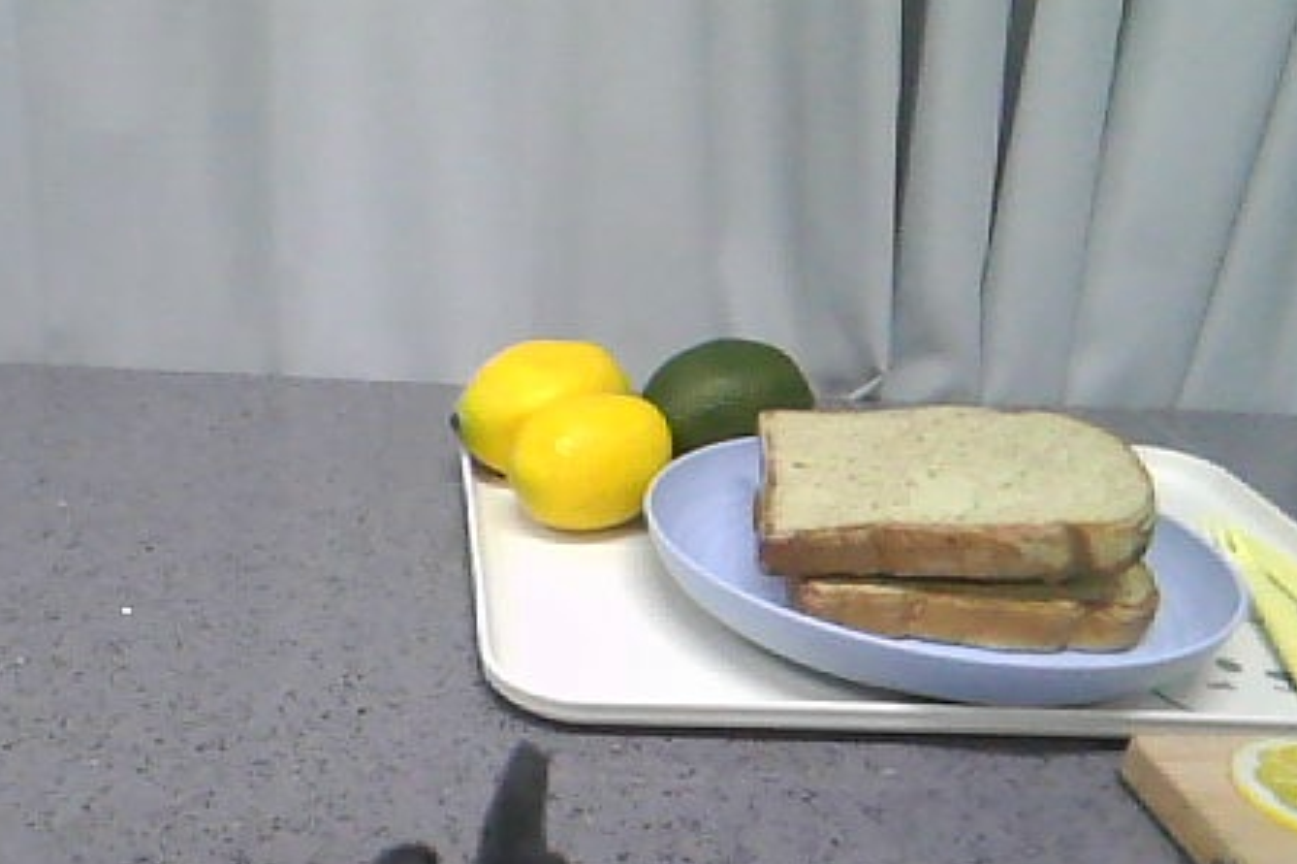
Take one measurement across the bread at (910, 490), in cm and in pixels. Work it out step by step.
True span ≈ 14.1 cm
Edge pixels: (760, 487), (1153, 497)
Apparent span = √((1153 - 760)² + (497 - 487)²) = 393 px
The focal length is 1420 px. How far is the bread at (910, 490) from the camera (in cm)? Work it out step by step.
Depth = focal length × true span / apparent span = 1420 × 14.1 / 393 = 50.9 cm
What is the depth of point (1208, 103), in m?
0.759
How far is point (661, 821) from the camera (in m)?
0.440
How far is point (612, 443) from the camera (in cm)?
60.1
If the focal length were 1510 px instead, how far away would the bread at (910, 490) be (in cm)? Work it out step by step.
Depth = focal length × true span / apparent span = 1510 × 14.1 / 393 = 54.2 cm
